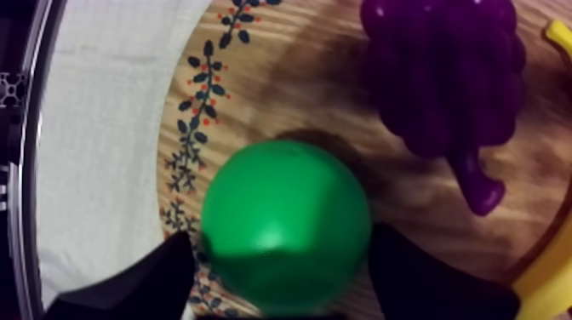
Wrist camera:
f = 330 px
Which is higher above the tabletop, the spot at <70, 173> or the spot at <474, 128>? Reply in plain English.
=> The one that's higher is the spot at <474, 128>.
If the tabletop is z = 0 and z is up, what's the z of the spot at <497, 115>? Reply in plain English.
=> Relative to the tabletop, the height of the spot at <497, 115> is 1.6 inches.
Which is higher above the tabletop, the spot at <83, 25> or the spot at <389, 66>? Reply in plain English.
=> The one that's higher is the spot at <389, 66>.
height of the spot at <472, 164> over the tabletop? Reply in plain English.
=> The spot at <472, 164> is 1.3 inches above the tabletop.
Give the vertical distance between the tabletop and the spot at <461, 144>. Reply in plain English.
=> The spot at <461, 144> is 1.5 inches above the tabletop.
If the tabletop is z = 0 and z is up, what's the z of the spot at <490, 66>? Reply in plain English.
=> Measured up from the tabletop, the spot at <490, 66> is at 1.8 inches.
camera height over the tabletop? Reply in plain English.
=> The lens's height over the tabletop is 5.8 inches.
